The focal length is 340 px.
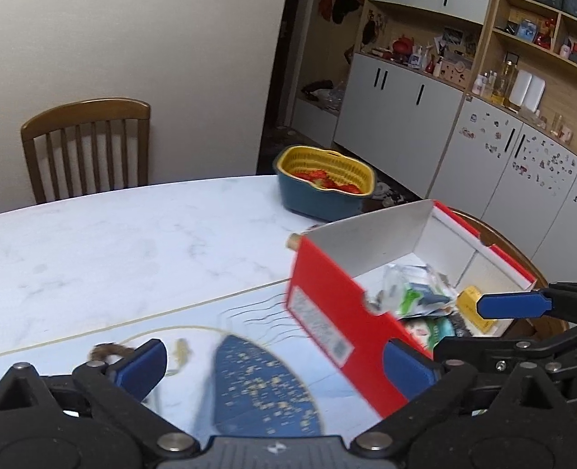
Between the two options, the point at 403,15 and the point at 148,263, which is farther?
the point at 403,15

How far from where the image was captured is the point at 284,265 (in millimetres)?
483

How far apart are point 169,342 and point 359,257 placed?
0.273m

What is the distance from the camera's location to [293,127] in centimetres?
326.4

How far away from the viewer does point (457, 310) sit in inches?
18.18

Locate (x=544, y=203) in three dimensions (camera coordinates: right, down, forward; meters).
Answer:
(1.417, -0.203, 1.480)

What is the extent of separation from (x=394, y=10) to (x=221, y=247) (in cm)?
260.6

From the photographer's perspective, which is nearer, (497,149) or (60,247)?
(60,247)

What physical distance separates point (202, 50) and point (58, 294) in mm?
1074

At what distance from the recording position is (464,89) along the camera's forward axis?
178.0 centimetres

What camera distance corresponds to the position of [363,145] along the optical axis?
255.9 centimetres

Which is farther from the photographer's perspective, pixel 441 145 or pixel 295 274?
pixel 441 145

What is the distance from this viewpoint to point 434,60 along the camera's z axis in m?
2.160

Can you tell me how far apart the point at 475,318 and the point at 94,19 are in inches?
50.94

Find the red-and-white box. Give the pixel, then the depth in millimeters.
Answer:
(338,308), 331 millimeters

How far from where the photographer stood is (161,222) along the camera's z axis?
1.673 feet

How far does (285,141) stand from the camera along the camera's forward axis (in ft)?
9.958

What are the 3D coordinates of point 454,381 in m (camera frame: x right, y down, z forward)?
(0.047, 0.040, 0.080)
